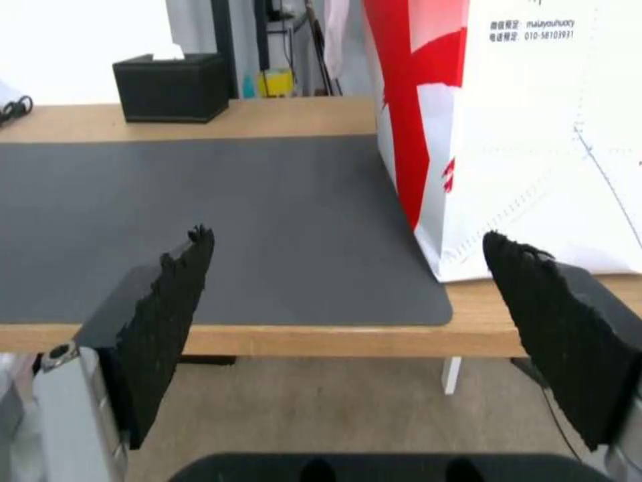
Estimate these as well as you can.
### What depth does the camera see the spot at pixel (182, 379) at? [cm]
I'd estimate 120.4 centimetres.

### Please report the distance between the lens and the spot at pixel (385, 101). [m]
0.333 metres, roughly.

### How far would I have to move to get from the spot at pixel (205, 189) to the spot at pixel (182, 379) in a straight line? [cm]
92.6 centimetres or so.

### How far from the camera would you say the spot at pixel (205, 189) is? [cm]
I'd say 47.1 centimetres.

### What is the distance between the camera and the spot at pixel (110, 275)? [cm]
Approximately 34.0 centimetres.

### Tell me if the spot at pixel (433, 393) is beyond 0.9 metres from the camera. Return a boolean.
True

